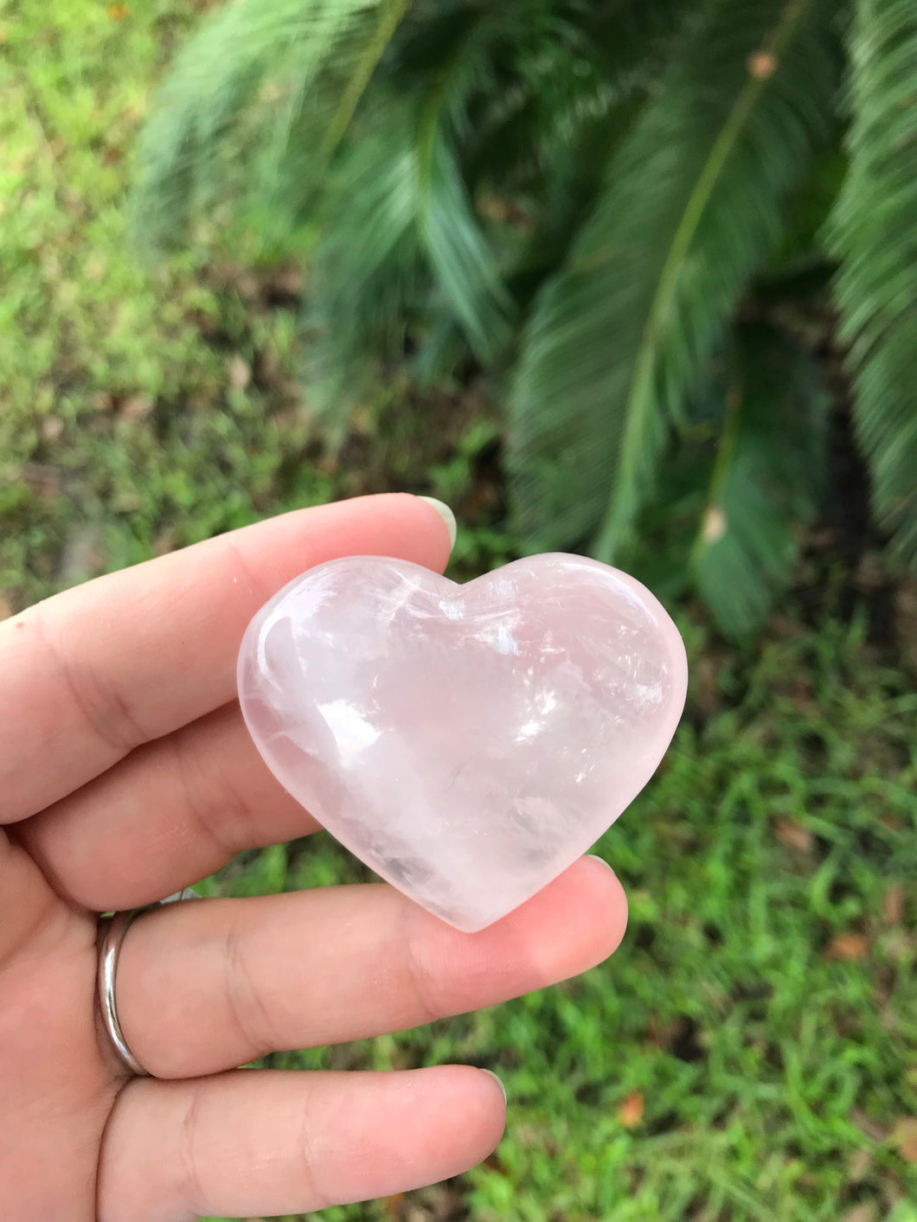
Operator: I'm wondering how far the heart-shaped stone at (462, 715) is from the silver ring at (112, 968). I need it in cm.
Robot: 5.9 centimetres.
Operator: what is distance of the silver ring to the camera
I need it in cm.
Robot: 19.1 centimetres.
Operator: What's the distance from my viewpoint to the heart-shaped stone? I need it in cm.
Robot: 17.1 centimetres.
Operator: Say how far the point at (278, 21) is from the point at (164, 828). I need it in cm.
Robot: 11.6 centimetres.
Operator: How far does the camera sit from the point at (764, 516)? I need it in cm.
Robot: 25.0 centimetres.
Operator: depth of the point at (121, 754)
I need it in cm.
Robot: 18.9 centimetres.
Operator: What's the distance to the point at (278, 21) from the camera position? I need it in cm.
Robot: 21.5 centimetres.
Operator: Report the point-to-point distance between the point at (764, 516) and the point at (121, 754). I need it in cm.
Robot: 11.7 centimetres.
